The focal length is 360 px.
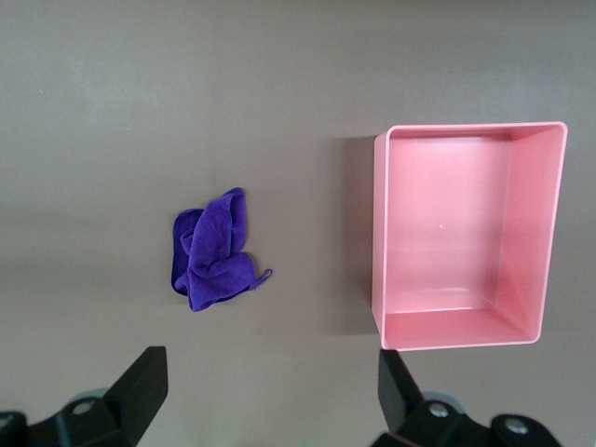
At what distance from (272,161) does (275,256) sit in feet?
0.505

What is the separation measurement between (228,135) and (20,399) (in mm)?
589

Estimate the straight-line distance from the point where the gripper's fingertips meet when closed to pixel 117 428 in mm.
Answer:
75

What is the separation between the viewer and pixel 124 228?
0.572 metres

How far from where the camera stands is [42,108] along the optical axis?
0.528 m

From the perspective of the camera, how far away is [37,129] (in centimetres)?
53.4

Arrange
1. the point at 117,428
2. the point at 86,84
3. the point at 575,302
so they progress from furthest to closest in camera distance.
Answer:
the point at 575,302
the point at 86,84
the point at 117,428

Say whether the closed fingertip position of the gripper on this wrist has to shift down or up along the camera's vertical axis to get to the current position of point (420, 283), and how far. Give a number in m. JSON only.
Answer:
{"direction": "down", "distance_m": 0.040}

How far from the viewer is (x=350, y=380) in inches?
25.50

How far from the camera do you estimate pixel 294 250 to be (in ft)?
1.943

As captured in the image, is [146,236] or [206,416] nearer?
[146,236]

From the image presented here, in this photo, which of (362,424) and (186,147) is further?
(362,424)

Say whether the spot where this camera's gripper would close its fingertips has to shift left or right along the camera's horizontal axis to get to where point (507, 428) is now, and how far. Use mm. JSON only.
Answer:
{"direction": "right", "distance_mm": 66}

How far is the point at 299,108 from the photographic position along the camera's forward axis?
545 millimetres

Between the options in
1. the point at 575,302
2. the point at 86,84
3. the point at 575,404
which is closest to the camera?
the point at 86,84

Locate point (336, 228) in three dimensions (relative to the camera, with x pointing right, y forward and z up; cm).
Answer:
(5.9, 58.7, -0.6)

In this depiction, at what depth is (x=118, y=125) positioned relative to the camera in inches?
21.19

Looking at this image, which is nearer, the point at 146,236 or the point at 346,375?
the point at 146,236

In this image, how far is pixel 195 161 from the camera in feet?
1.821

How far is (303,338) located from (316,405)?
13.8 centimetres

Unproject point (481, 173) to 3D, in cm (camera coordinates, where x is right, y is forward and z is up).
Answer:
(29.2, 57.6, 8.3)

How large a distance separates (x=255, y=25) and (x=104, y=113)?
25.8cm

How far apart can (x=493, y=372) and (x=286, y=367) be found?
1.248ft

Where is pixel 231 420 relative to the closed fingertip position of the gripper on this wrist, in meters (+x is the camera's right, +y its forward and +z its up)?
(-0.115, 0.492, -0.298)

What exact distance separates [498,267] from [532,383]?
24.7 centimetres

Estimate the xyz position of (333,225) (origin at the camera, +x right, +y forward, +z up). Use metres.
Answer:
(0.054, 0.586, -0.001)

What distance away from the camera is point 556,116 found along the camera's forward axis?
563mm
